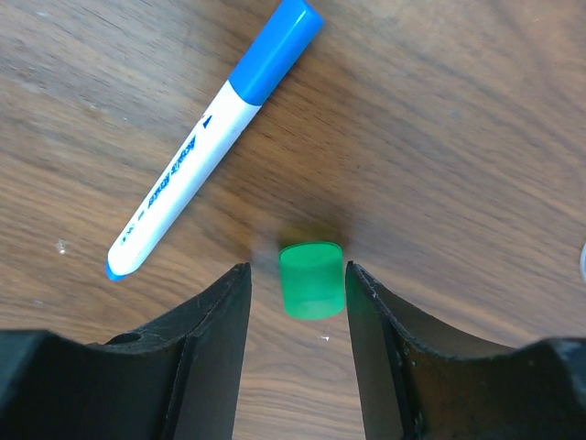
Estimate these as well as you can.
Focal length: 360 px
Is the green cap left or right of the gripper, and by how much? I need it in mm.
Right by 5 mm
